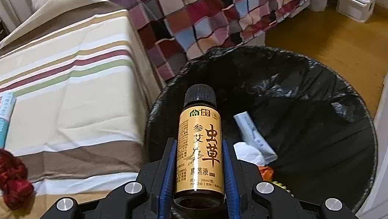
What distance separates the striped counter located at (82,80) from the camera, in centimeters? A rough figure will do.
Approx. 21 cm.

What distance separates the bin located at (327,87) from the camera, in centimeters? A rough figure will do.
Approx. 27 cm.

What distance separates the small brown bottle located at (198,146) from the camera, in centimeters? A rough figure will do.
Approx. 10 cm.

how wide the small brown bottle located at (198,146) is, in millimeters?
Approx. 22 mm.

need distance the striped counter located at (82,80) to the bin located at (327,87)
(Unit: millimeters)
Approx. 302 mm.

